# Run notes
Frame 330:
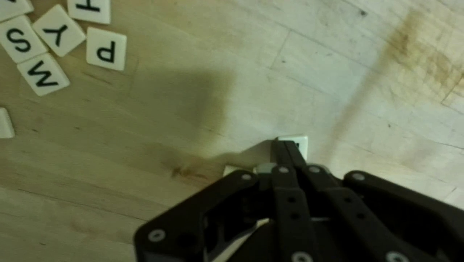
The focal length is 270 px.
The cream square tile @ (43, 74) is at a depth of 14 cm.
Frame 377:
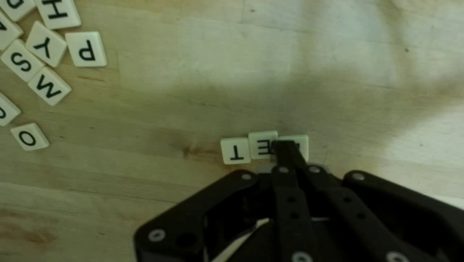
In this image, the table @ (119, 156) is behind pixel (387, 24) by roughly 5 cm.
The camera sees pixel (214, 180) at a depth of 20 cm.
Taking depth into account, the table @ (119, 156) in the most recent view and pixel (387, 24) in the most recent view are 18 cm apart.
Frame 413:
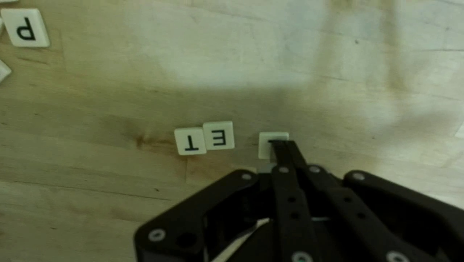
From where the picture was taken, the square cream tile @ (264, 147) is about 18 cm away.
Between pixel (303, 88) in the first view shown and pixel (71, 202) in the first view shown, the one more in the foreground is pixel (303, 88) in the first view shown.
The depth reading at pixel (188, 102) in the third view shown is 16 cm.
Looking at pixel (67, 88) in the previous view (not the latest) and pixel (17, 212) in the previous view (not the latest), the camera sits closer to pixel (67, 88) in the previous view (not the latest).
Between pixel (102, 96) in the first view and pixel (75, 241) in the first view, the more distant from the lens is pixel (75, 241) in the first view.
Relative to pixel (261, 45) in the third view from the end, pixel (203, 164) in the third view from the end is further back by 3 cm.
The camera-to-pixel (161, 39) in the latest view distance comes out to 14 cm.
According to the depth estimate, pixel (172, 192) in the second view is 20 cm from the camera.
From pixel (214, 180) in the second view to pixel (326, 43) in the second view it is 12 cm.
